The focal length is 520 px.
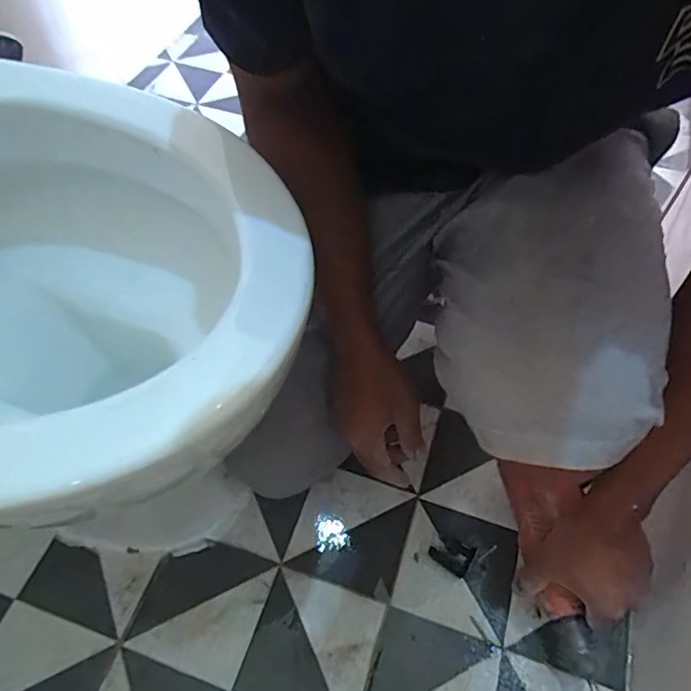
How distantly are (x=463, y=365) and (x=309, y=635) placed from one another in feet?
1.216

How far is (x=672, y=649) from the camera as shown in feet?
1.596

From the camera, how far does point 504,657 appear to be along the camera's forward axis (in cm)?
54.4

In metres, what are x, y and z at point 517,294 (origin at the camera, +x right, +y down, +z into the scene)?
(0.111, -0.033, 0.340)

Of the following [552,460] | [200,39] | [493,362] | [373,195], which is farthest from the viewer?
[200,39]

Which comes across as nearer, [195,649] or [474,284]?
[474,284]

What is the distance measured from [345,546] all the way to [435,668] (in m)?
0.150

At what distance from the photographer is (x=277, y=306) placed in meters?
0.314

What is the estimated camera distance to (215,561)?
0.590m

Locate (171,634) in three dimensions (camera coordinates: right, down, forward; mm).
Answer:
(-183, 303, 550)

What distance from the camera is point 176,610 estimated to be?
56.2 centimetres

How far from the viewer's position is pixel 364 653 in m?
0.544

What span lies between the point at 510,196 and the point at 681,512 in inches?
14.65

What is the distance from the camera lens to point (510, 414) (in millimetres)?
312

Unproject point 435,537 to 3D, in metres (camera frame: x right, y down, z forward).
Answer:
(0.105, 0.223, 0.609)

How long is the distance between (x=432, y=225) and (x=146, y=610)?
495 mm

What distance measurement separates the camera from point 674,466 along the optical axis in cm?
44.1

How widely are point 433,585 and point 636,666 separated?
21.3 cm

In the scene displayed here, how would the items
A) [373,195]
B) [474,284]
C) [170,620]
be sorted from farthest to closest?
[170,620], [373,195], [474,284]

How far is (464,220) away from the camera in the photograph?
0.448 m

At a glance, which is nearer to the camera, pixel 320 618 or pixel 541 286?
pixel 541 286

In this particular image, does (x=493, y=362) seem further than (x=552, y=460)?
Yes

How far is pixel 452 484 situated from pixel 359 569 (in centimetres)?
15.0
